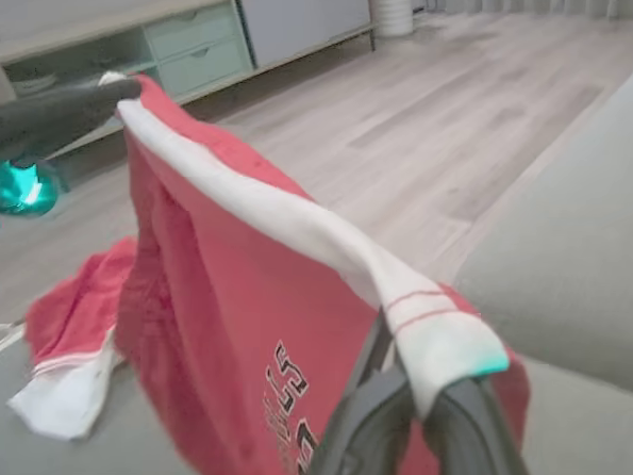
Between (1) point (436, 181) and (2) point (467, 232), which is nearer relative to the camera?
(2) point (467, 232)

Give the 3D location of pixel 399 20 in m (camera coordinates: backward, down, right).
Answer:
(-3.475, -1.430, 0.548)

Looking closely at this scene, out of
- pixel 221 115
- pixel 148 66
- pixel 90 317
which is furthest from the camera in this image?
pixel 221 115

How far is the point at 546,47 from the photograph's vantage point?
2.784 meters

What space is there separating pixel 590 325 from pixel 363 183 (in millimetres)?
1254

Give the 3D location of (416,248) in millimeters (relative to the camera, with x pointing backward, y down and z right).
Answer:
(-1397, 30, 269)

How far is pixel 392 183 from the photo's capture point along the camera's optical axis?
1752mm

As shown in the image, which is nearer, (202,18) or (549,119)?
(549,119)

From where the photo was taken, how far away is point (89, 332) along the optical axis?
27.26 inches

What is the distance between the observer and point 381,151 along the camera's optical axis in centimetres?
198.4

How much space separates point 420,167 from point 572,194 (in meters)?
1.036

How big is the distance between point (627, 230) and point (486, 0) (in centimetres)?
361.9

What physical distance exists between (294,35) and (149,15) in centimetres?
78.0

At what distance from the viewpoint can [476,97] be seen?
231.4 cm

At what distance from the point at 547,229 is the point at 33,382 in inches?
26.70

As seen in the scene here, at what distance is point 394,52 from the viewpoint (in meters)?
3.212

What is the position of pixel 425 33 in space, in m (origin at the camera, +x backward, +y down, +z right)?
(-3.484, -1.363, 0.723)

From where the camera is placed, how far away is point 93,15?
2.424 metres

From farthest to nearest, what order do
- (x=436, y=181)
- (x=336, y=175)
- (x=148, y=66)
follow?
1. (x=148, y=66)
2. (x=336, y=175)
3. (x=436, y=181)

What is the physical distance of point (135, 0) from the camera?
254.0 centimetres

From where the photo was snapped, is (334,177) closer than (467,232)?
No

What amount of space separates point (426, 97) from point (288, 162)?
0.810 m

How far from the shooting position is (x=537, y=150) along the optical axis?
1.753 metres
